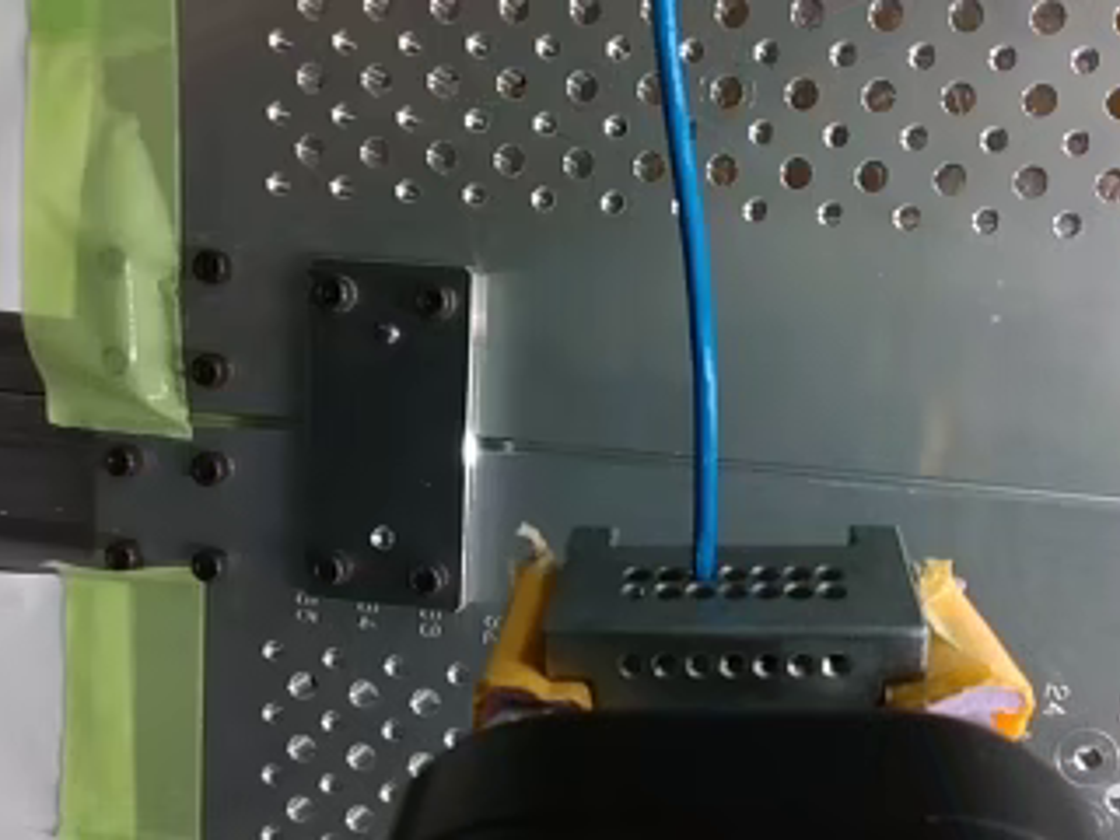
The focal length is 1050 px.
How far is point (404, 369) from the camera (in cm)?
30.2
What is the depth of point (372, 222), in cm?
30.2
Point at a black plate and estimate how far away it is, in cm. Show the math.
Location: (390, 428)
Opposite edges: (375, 600), (391, 264)
Apparent size = √((391 − 375)² + (600 − 264)²) = 336 px
True size ≈ 9.8 cm
Depth = focal length × true size / apparent size = 1050 × 9.8 / 336 = 30.6 cm
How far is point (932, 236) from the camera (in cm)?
27.6
